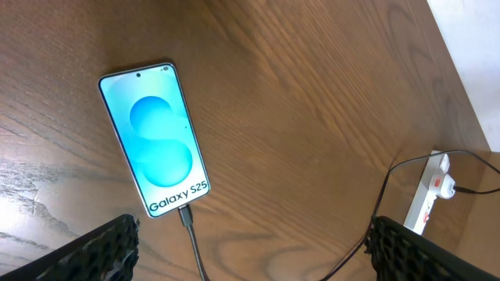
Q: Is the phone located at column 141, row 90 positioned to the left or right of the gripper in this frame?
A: Hmm, left.
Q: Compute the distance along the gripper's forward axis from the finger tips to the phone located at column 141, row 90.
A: Approx. 159mm.
